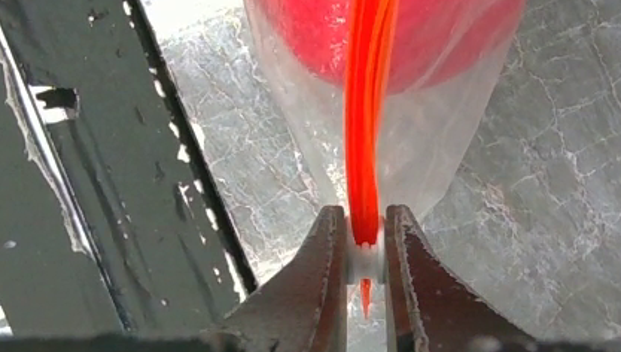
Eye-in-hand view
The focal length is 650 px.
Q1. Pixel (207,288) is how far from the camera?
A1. Depth: 12.6 in.

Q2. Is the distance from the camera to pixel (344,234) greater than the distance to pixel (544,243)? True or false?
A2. False

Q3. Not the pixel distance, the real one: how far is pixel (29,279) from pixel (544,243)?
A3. About 9.8 in apart.

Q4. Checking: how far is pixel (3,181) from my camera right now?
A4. Approximately 12.8 in.

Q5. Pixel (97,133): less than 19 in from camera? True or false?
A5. True

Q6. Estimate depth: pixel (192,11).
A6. Depth: 12.2 in.

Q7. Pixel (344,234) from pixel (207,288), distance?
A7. Looks like 8.2 in.

